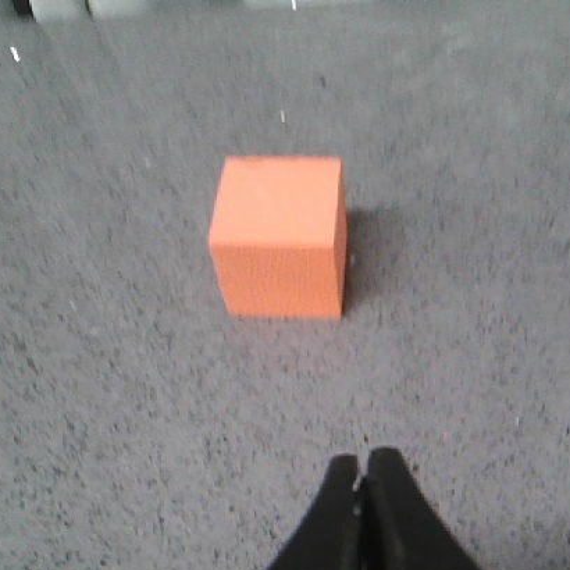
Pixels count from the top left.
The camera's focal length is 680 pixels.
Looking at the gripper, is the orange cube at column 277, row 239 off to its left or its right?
Left

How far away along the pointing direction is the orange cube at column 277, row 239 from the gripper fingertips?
213 mm

